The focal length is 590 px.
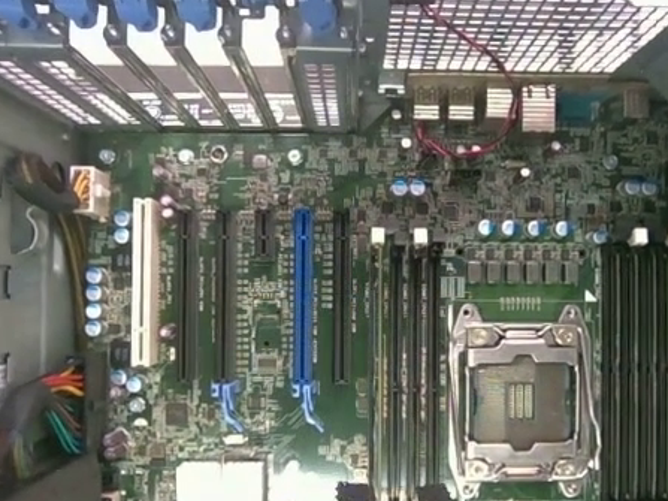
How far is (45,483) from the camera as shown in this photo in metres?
0.245

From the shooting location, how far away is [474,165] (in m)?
0.323

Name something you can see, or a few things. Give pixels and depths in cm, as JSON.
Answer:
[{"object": "motherboard", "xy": [263, 157], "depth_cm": 32.8}]

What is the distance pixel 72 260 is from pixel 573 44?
0.268 metres

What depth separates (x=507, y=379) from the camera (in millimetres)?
311

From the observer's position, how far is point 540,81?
29.3 centimetres

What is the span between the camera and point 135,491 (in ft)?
1.037

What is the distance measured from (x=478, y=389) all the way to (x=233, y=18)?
0.216 meters

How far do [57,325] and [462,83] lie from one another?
0.242 meters

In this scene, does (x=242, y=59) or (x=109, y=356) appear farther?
(x=109, y=356)

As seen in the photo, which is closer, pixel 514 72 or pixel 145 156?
pixel 514 72

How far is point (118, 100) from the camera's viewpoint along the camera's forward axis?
28.3cm

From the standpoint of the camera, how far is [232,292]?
1.049 ft

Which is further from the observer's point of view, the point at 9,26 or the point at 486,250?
the point at 486,250

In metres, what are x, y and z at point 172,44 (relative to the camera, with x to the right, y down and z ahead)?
(-0.058, -0.075, 0.221)

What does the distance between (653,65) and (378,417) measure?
0.219m

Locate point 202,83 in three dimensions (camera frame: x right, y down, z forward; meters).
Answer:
(-0.056, -0.071, 0.259)

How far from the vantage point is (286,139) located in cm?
32.9
